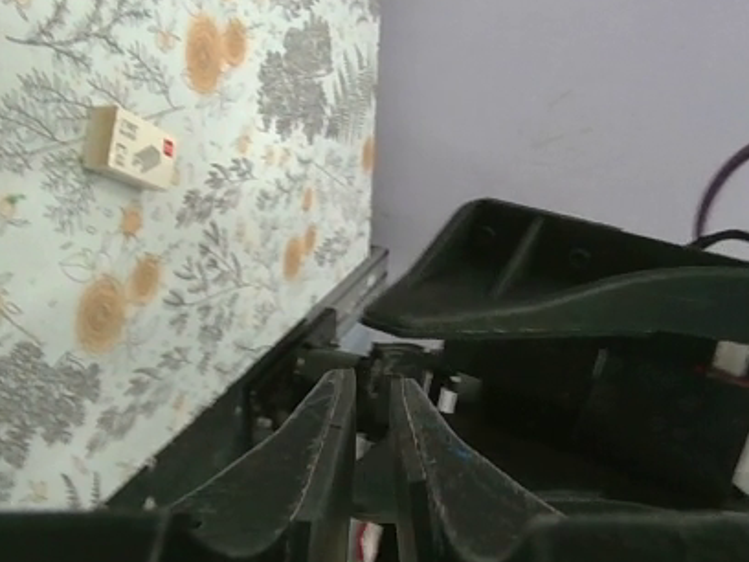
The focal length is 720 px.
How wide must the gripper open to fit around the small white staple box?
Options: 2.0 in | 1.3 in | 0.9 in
1.3 in
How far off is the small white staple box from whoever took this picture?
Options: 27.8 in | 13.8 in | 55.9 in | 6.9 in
13.8 in
